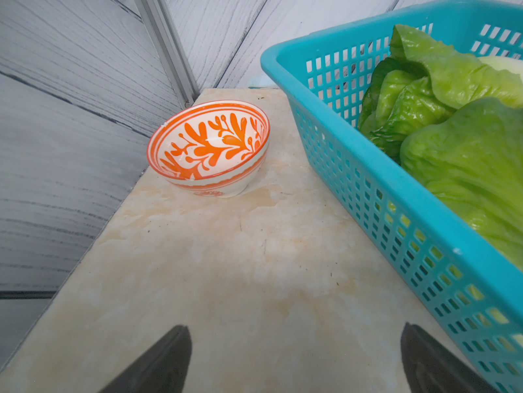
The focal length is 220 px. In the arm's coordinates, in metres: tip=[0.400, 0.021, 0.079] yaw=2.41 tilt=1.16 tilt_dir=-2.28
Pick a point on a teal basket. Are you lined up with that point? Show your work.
Teal basket: pixel (376, 162)
Going straight down, the gripper lands at: (295, 356)
Offset right in the image ~ 0.043 m
Offset up in the image ~ 0.059 m
Image right, in the arm's axes = (cos(yaw), sin(yaw)) = (cos(2.41), sin(2.41)) = (-0.744, 0.668)
Image up, in the arm's axes = (-sin(yaw), cos(yaw)) = (-0.668, -0.744)
Move = offset right * image right + offset up * image up = 0.043 * (-0.744, 0.668) + 0.059 * (-0.668, -0.744) = (-0.071, -0.015) m
Target = tip + move = (0.400, 0.021) + (-0.071, -0.015) = (0.329, 0.006) m
Length of the move = sqrt((-0.071)**2 + (-0.015)**2) = 0.073 m
Lined up (within 0.02 m)? 0.073 >= 0.02, so no
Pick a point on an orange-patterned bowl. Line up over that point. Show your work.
Orange-patterned bowl: pixel (210, 146)
Going straight down, the gripper lands at: (295, 356)
Offset right in the image ~ -0.093 m
Offset up in the image ~ 0.187 m
Image right, in the arm's axes = (cos(yaw), sin(yaw)) = (cos(2.41), sin(2.41)) = (-0.744, 0.668)
Image up, in the arm's axes = (-sin(yaw), cos(yaw)) = (-0.668, -0.744)
Move = offset right * image right + offset up * image up = -0.093 * (-0.744, 0.668) + 0.187 * (-0.668, -0.744) = (-0.056, -0.201) m
Target = tip + move = (0.400, 0.021) + (-0.056, -0.201) = (0.344, -0.180) m
Length of the move = sqrt((-0.056)**2 + (-0.201)**2) = 0.209 m
Lined up before the move (within 0.02 m)? 0.209 >= 0.02, so no
